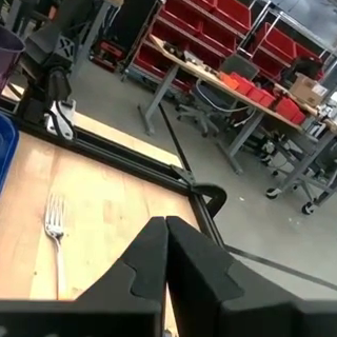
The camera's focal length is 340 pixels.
What's the z-distance of the spot at (x=300, y=283) from the camera? 8.4ft
Find which of the spot at (x=53, y=99) and the spot at (x=292, y=41) lies farther from the camera. the spot at (x=292, y=41)
In terms of distance from the camera, does the spot at (x=320, y=123) exceed the spot at (x=285, y=191)? no
Tell me the distance from the viewpoint to the spot at (x=252, y=168). 13.5ft
camera to the spot at (x=332, y=101) distance pls 11.2ft
